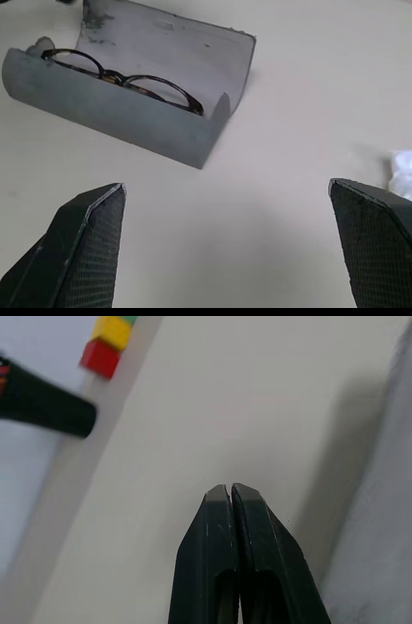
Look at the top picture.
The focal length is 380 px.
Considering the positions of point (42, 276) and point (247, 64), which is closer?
point (42, 276)

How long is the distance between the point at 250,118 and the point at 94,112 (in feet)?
0.372

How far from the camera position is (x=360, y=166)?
0.267 meters

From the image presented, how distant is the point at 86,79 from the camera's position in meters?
0.252

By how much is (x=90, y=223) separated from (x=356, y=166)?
23.0 cm

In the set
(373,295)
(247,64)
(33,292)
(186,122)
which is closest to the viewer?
(33,292)

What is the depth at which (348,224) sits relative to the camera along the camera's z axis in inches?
3.66

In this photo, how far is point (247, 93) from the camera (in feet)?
1.010

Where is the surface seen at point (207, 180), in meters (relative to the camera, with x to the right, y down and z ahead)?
(0.001, 0.017, 0.242)

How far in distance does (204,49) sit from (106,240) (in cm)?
24.9

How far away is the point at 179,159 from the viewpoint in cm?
24.7

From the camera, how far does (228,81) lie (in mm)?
307

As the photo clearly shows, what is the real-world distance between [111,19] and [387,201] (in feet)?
0.941

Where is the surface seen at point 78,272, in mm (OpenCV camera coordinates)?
(-22, 21, 64)

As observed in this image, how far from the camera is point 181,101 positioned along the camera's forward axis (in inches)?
11.45

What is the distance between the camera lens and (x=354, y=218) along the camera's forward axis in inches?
3.52

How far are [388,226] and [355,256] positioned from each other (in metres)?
0.017

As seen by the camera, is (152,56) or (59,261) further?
(152,56)

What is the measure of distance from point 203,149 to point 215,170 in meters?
0.022

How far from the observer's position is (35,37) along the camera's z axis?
0.337 m

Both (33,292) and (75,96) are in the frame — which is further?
(75,96)

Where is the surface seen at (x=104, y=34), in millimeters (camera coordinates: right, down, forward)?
(-84, -100, 315)

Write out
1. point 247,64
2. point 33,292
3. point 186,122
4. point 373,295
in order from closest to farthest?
point 33,292 → point 373,295 → point 186,122 → point 247,64
